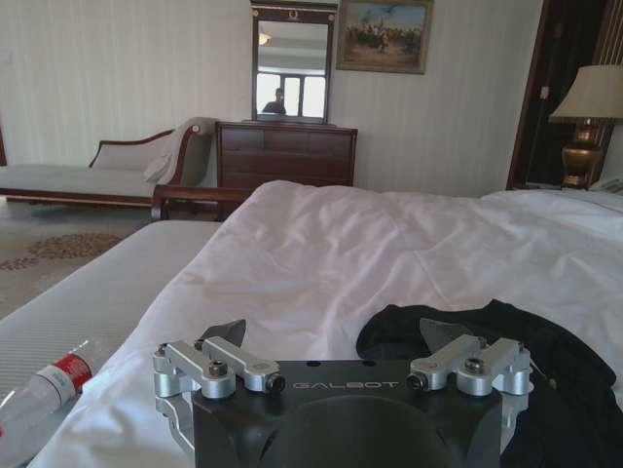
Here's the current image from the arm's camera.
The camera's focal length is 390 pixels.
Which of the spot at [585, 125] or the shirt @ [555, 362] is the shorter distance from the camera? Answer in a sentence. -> Between the spot at [585, 125] and the shirt @ [555, 362], the lens is nearest to the shirt @ [555, 362].
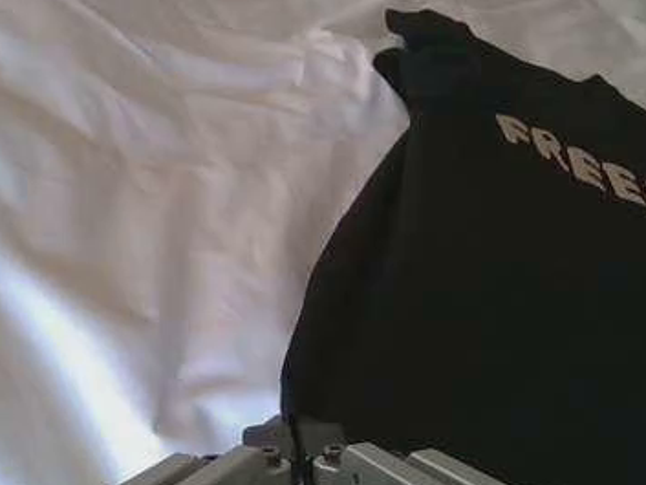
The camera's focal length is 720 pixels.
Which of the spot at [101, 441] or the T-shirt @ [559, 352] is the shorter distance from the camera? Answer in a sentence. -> Between the spot at [101, 441] and the T-shirt @ [559, 352], the lens is nearest to the spot at [101, 441].
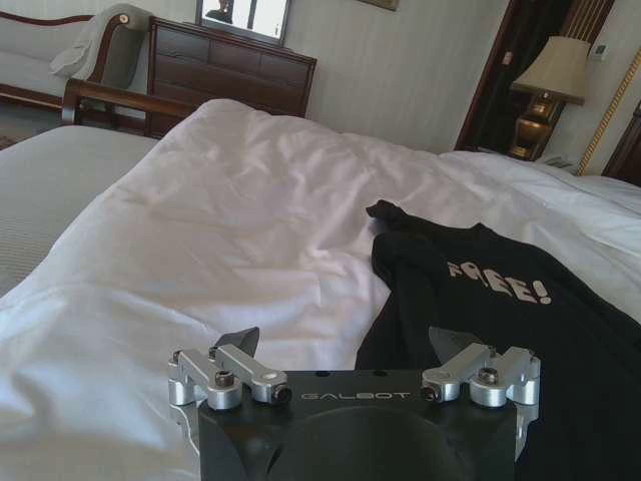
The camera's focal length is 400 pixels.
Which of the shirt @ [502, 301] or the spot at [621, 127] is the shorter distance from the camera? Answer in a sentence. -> Between the shirt @ [502, 301] and the spot at [621, 127], the lens is nearest to the shirt @ [502, 301].
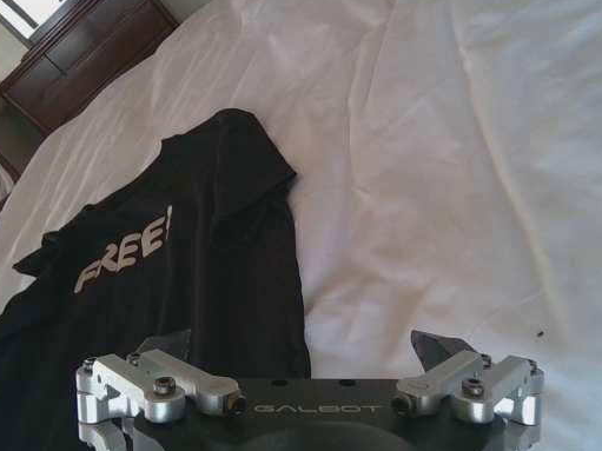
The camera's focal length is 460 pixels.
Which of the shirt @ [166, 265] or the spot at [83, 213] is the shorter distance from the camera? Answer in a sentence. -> Between the shirt @ [166, 265] and the spot at [83, 213], the lens is nearest to the shirt @ [166, 265].
